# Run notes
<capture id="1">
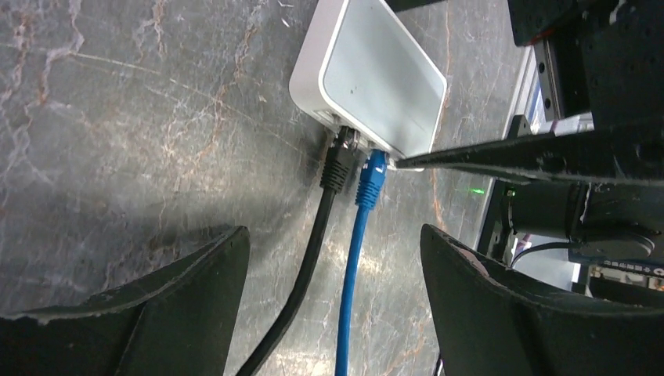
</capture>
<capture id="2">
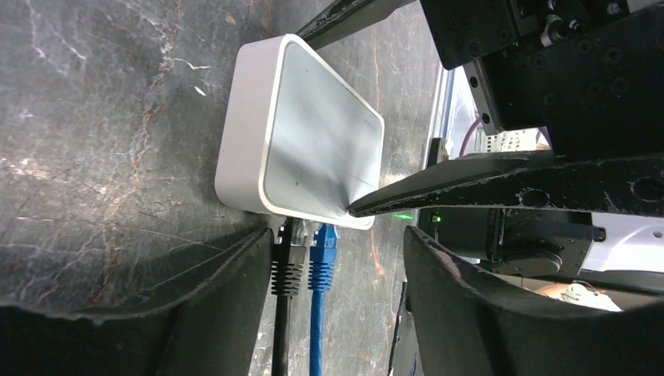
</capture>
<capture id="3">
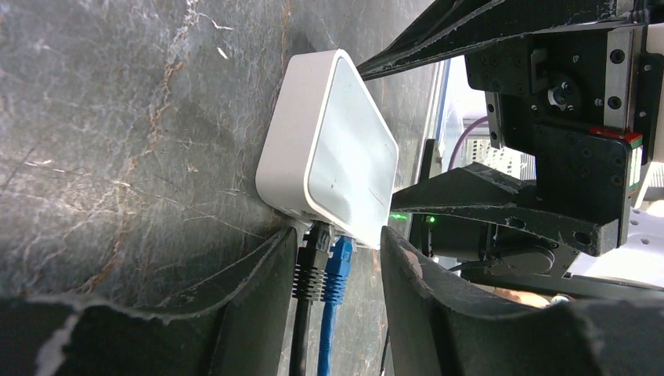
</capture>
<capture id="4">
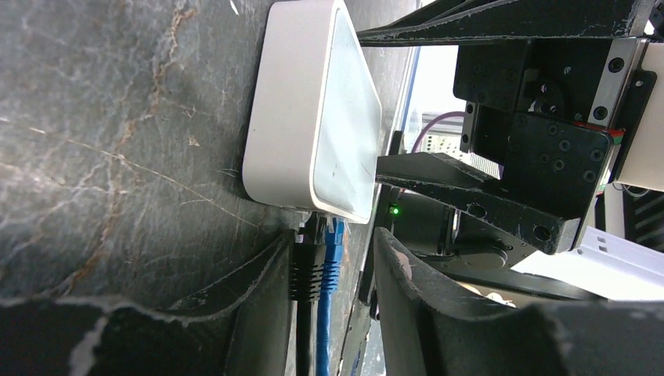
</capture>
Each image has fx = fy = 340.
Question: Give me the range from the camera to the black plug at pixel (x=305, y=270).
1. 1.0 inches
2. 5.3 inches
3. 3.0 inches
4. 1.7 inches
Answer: 2

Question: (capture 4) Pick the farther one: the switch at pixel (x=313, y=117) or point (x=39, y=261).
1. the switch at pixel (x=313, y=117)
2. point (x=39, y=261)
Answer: 1

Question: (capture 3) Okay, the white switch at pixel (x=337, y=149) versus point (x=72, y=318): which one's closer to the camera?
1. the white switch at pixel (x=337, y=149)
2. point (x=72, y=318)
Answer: 2

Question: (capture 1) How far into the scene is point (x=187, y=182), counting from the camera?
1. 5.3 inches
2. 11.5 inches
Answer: 1

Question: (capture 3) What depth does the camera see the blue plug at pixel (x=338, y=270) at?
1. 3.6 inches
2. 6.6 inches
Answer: 2

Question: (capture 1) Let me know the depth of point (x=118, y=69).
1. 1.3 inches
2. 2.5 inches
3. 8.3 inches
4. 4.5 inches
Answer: 4

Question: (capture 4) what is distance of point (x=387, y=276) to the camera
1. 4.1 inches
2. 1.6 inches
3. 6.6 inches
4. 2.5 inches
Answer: 1

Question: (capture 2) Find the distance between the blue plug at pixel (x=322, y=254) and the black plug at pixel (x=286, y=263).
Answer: 0.8 inches.

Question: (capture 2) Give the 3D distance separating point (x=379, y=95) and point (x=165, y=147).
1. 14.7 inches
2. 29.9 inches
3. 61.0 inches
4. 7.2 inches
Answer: 4

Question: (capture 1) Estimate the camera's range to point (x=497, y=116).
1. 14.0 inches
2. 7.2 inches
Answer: 1

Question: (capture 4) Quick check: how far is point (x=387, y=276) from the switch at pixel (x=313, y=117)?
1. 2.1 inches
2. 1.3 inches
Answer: 1

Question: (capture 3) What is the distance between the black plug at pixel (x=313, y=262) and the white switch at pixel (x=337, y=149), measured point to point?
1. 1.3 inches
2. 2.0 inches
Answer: 2

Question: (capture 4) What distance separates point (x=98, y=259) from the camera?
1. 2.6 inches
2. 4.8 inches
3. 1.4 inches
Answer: 1

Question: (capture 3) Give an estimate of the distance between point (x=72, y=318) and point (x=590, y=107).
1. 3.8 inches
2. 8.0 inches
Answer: 2

